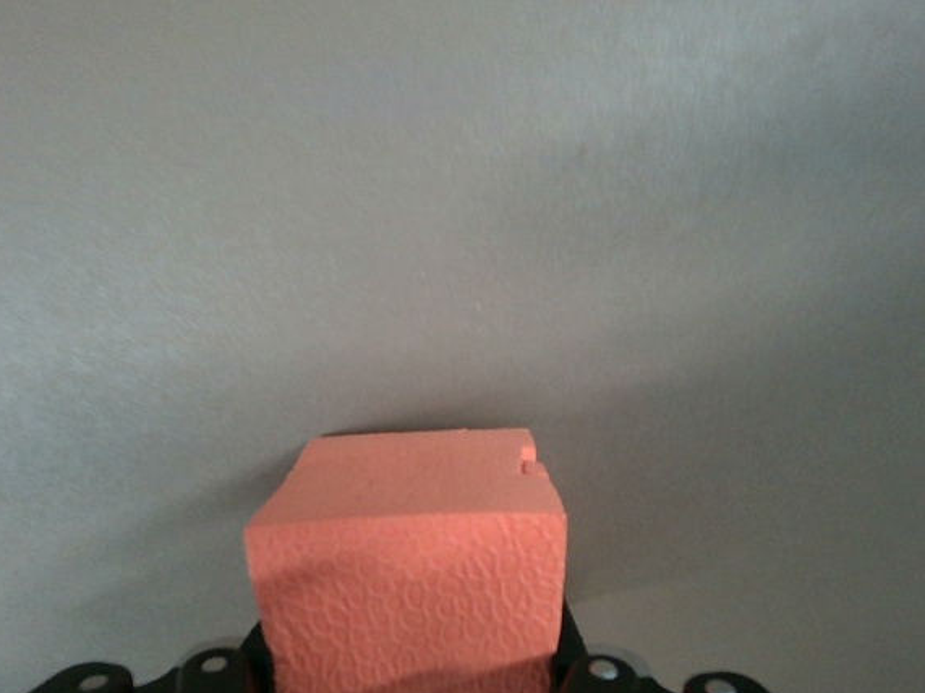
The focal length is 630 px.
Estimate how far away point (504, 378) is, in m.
0.168
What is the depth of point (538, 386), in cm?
16.9
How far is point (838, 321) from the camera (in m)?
0.167
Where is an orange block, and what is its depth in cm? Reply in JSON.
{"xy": [405, 554], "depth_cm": 11.8}
